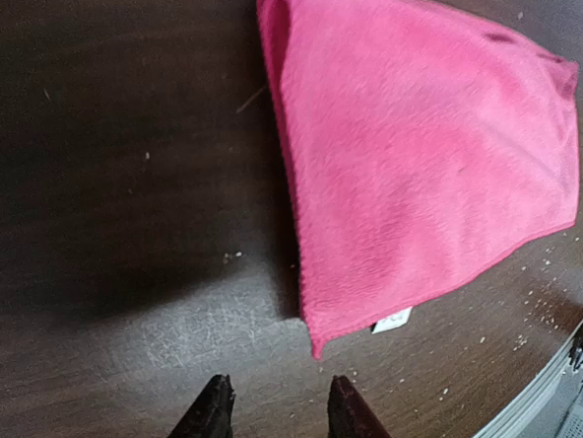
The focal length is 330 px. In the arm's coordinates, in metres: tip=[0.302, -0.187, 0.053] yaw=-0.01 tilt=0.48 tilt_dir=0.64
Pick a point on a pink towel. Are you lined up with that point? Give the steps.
Pink towel: pixel (426, 120)
Where the gripper would land: (238, 330)
Offset right in the image: about 0.087 m
Offset up in the image: about 0.093 m
Image right, in the arm's axes = (cos(yaw), sin(yaw)) = (cos(-0.01), sin(-0.01)) = (1.000, -0.010)
Image up, in the arm's axes = (-sin(yaw), cos(yaw)) = (0.010, 1.000)
Move = offset right * image right + offset up * image up = 0.087 * (1.000, -0.010) + 0.093 * (0.010, 1.000) = (0.088, 0.092) m
Goal = tip + move = (0.302, -0.187) + (0.088, 0.092) = (0.390, -0.095) m
Distance to move = sqrt(0.088^2 + 0.092^2) = 0.127 m
Lined up (within 0.02 m)? 0.127 >= 0.02, so no
